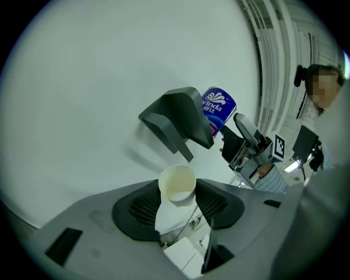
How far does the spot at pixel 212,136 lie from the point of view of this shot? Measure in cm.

19.7 cm

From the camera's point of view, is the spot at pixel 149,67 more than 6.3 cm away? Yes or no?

Yes

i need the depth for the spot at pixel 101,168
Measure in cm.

15.6 cm

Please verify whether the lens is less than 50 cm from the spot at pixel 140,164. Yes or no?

Yes

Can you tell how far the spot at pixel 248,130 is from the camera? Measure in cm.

14.0 cm

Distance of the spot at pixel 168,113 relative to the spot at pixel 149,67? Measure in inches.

4.6 in

